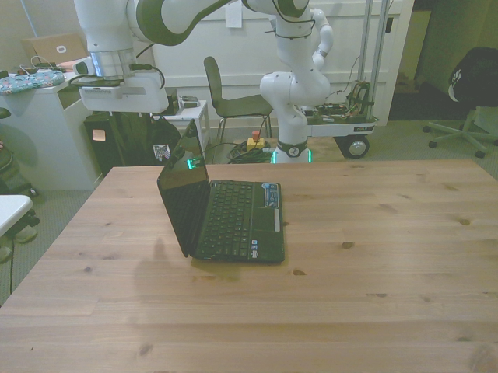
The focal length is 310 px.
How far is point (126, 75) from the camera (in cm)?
62.5
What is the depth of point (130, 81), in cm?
62.7
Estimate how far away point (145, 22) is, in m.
0.551
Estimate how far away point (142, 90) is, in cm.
63.3
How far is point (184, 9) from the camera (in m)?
0.567
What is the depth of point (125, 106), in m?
0.661
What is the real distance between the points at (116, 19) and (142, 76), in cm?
10.6
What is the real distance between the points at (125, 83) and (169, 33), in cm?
14.6
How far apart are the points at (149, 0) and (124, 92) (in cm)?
18.9
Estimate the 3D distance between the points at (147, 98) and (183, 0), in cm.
19.7
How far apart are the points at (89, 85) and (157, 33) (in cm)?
21.3
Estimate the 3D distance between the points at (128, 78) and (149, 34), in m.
0.104
